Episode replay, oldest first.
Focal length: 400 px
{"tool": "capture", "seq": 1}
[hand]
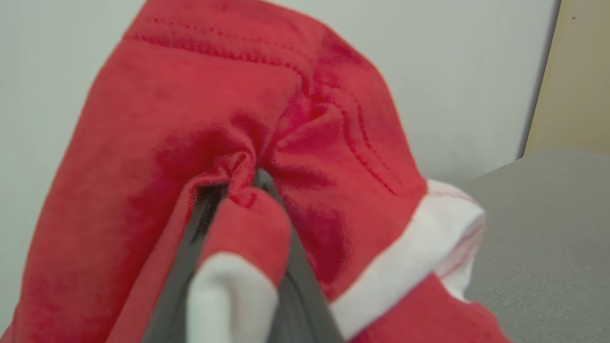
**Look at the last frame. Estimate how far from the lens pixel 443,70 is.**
116.1 centimetres.

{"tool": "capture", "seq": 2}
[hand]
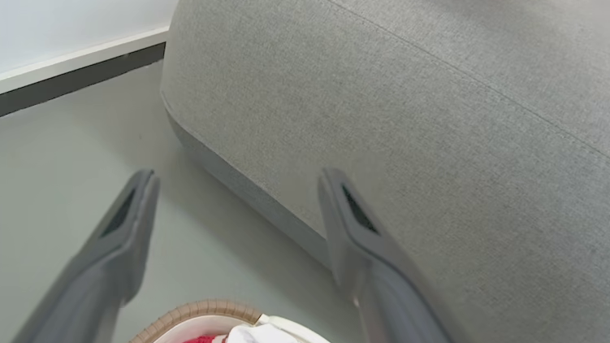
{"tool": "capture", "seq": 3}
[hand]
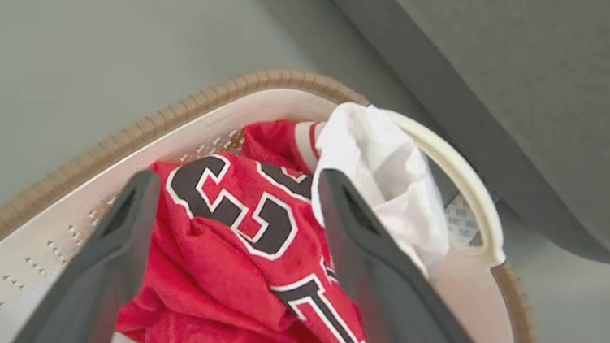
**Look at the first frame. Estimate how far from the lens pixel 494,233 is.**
70.5 centimetres.

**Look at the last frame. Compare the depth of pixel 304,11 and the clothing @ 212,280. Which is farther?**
Pixel 304,11.

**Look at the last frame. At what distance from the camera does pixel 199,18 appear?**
39.2 centimetres.

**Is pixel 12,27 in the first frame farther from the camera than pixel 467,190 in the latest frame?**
Yes.

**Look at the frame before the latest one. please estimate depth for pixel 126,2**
59.7 centimetres.

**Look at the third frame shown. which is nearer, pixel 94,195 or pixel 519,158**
Pixel 94,195.

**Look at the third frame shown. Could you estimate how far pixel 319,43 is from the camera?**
45.1 centimetres.

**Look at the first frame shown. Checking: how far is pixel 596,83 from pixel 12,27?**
172.0 centimetres.

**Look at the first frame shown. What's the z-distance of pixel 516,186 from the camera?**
89.5 centimetres.

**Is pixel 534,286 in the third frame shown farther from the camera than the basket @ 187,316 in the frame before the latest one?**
Yes.

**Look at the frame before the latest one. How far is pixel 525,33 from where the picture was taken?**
38.0 centimetres.

